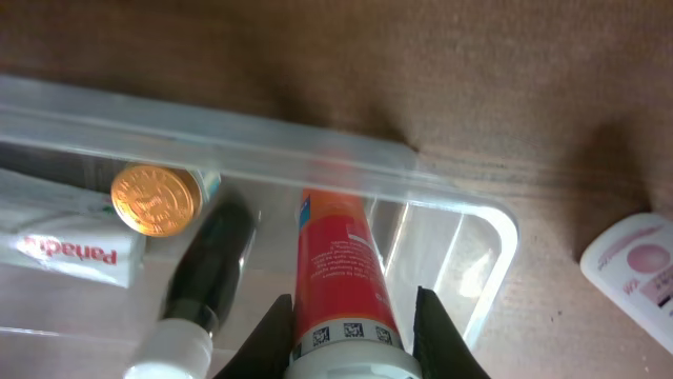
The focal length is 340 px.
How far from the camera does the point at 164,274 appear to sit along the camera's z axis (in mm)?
250

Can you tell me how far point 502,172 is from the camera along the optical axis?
22.6cm

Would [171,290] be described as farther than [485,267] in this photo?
Yes

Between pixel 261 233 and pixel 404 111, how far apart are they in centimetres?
12.6

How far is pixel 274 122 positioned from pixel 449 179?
0.12 meters

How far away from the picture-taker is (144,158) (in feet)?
0.36

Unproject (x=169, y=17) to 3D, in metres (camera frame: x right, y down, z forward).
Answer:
(-0.088, -0.092, 0.182)

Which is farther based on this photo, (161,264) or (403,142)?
(161,264)

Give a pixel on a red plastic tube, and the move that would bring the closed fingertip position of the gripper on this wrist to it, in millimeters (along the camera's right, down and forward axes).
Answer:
(337, 262), offset (1, -15, -2)

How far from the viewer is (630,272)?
8.59 inches

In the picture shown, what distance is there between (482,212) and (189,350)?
0.412 ft

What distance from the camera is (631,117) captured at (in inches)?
8.43

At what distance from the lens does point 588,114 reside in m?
0.21

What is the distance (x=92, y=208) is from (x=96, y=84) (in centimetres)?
7.2

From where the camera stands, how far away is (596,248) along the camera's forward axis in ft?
0.80

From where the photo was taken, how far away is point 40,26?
0.595ft

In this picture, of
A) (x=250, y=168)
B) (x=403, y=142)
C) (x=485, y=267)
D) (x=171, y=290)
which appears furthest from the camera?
(x=403, y=142)

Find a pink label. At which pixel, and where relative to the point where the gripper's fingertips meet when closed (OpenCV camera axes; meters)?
(636, 267), offset (0.194, 0.016, 0.121)

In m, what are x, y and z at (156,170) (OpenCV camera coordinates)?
(-0.083, -0.009, 0.159)
